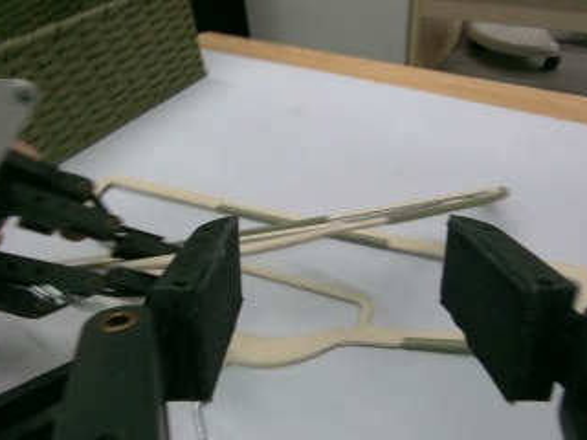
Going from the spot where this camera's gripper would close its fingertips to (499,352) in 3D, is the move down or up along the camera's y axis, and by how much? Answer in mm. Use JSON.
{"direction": "down", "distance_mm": 21}

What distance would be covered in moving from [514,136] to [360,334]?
0.834 feet

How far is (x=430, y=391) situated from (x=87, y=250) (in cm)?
27.8

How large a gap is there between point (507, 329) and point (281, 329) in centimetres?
19.2

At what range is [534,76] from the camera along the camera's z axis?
1.594 metres

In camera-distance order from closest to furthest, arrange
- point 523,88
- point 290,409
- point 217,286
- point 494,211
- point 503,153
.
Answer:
1. point 217,286
2. point 290,409
3. point 494,211
4. point 503,153
5. point 523,88

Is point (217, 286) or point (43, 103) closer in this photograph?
point (217, 286)

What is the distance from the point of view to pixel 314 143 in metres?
0.400

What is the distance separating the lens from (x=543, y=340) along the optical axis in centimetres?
7.3

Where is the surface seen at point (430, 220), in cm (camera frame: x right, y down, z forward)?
(10.6, 0.1, 30.5)

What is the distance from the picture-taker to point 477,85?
0.479 meters

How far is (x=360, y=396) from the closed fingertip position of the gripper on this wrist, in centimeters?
14.4

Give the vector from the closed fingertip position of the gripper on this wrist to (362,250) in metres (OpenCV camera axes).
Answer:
(0.038, 0.016, 0.182)

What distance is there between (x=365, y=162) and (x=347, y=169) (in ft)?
0.064

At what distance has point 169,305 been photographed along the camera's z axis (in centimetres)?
7.4

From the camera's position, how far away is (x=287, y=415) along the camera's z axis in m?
0.219

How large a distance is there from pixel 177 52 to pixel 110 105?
0.360ft

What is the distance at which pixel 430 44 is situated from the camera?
61.70 inches

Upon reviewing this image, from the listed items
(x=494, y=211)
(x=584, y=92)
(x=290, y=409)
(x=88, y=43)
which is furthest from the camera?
(x=584, y=92)

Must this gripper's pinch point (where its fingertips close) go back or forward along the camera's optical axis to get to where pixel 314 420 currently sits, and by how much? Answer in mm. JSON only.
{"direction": "forward", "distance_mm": 103}

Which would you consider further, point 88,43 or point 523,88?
point 523,88

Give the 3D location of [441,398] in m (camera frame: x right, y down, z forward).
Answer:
(0.080, 0.097, 0.213)

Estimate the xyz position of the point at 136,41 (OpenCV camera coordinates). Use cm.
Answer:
(-17.5, -20.0, 45.0)

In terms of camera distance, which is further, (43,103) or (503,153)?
(43,103)

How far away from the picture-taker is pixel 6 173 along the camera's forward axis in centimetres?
18.9

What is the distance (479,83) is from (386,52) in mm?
1145

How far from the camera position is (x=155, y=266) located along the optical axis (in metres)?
0.214
